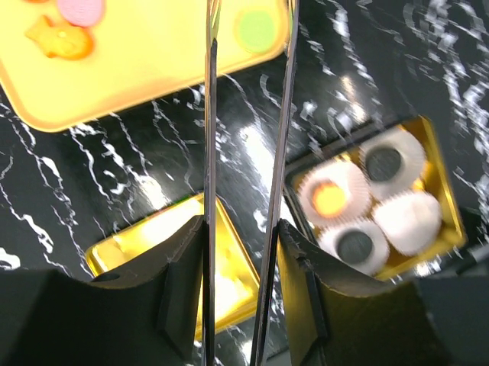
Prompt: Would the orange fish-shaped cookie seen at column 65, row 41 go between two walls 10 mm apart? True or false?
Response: false

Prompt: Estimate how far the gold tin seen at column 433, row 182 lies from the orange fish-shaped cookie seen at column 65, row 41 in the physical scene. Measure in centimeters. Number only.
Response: 44.2

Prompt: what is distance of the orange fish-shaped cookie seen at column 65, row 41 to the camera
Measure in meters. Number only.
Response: 0.296

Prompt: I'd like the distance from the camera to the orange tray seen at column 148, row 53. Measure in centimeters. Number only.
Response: 32.2

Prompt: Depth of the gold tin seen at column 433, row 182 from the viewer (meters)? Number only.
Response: 0.364

